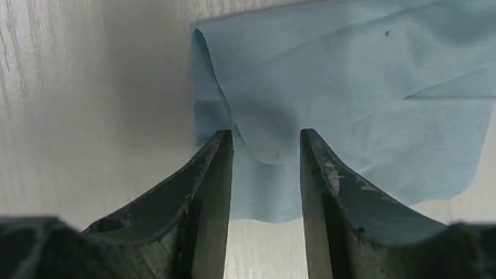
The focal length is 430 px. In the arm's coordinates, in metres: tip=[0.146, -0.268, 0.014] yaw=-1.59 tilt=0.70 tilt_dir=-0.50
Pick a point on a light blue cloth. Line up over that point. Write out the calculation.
Light blue cloth: pixel (392, 75)
Spot straight below the gripper: (257, 133)
Gap right in the image: about 0.056 m
Gap up in the image: about 0.015 m
Image right, in the arm's axes = (cos(yaw), sin(yaw)) = (cos(-1.59), sin(-1.59)) = (-0.019, -1.000)
Image up, in the arm's axes = (-sin(yaw), cos(yaw)) = (1.000, -0.019)
Move = gap right * image right + gap up * image up = 0.056 * (-0.019, -1.000) + 0.015 * (1.000, -0.019) = (0.014, -0.056) m
Goal = tip + move = (0.146, -0.268) + (0.014, -0.056) = (0.160, -0.324) m
Distance to move = sqrt(0.014^2 + (-0.056)^2) = 0.058 m
Lined up before the move (within 0.02 m)? 0.058 >= 0.02, so no
